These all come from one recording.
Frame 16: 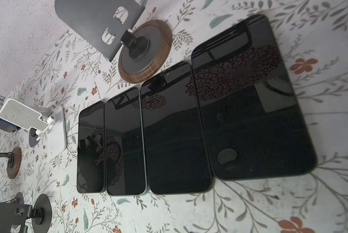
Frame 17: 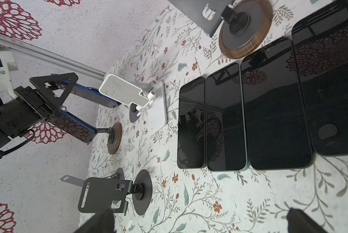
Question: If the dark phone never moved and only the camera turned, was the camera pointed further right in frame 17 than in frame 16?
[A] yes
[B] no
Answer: B

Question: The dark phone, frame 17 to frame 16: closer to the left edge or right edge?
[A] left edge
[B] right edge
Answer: A

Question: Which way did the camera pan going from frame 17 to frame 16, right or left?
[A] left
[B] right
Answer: B

